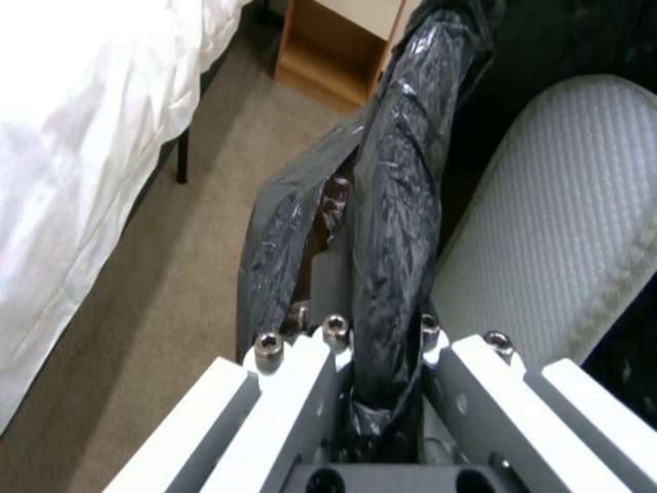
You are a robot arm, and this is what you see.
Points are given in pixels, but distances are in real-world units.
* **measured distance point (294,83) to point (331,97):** 0.154 meters
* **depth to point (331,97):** 1.364 meters
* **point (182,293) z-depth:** 0.741 meters
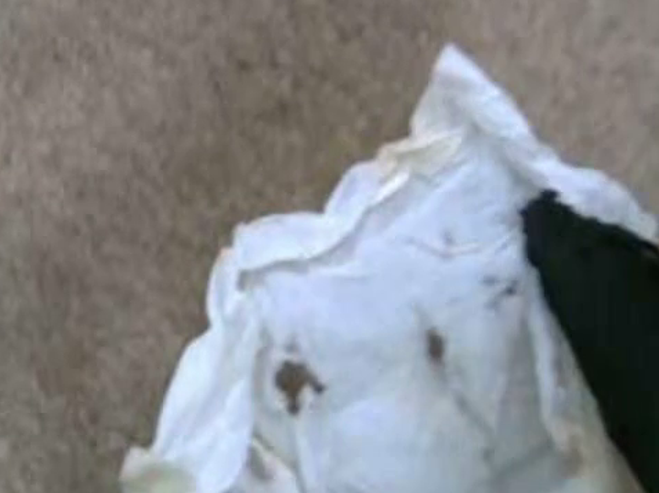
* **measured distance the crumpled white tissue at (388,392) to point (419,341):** 0.009 meters
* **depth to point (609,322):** 0.110 meters
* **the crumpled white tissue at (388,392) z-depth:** 0.116 meters
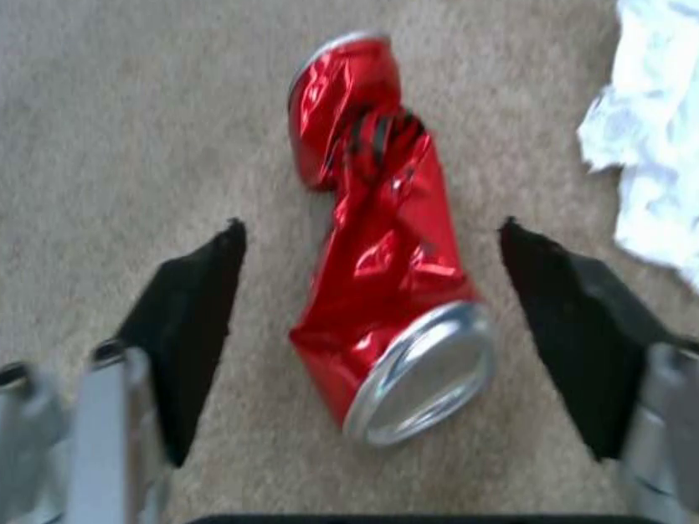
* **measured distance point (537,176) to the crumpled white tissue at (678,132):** 0.054 meters
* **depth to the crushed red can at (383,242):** 0.144 meters
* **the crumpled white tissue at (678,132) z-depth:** 0.165 meters
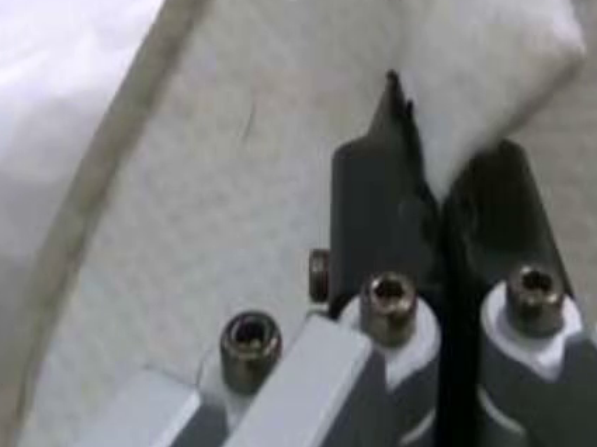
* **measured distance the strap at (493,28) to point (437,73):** 0.012 meters
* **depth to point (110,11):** 0.698 meters
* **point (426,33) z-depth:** 0.134 meters
